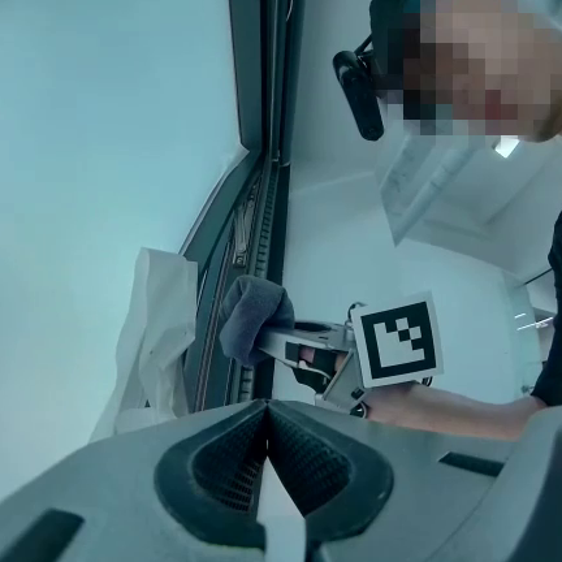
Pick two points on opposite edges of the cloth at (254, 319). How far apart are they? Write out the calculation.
True size ≈ 9.8 cm
Edges: (235, 359), (274, 282)
Size in the image = sqrt((274 - 235)^2 + (359 - 282)^2) = 86 px
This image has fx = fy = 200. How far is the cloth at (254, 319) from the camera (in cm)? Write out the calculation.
Depth = focal length * true size / size in the image = 200 * 9.8 / 86 = 22.8 cm
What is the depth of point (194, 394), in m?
0.27
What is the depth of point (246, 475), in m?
0.08
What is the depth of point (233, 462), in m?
0.07
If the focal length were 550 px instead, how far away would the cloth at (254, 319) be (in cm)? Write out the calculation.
Depth = focal length * true size / size in the image = 550 * 9.8 / 86 = 62.7 cm
